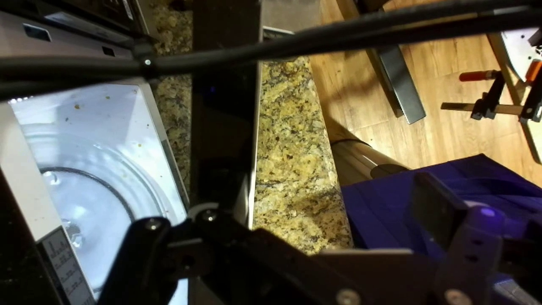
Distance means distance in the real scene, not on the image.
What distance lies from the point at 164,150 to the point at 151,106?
5.6cm

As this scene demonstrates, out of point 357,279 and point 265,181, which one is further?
point 265,181

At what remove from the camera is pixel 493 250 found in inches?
3.50

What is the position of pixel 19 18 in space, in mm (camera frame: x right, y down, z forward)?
(-161, -85, 197)

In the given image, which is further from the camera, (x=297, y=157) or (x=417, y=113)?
(x=417, y=113)

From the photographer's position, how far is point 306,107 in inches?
17.31

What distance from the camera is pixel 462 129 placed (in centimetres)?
133.5

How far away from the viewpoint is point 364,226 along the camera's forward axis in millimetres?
521

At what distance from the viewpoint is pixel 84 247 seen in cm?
39.9

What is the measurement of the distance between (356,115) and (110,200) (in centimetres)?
109.1

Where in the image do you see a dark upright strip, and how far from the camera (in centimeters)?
(224, 106), 14.7 centimeters

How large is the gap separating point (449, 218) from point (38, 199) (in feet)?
0.684

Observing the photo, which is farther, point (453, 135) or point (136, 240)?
point (453, 135)

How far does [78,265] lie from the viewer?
0.190 metres

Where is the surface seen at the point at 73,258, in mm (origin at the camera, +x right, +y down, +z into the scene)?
(-120, 63, 186)

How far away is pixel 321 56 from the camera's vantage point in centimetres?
126.1

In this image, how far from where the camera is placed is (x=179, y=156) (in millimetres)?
441

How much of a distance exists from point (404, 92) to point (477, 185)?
2.437ft
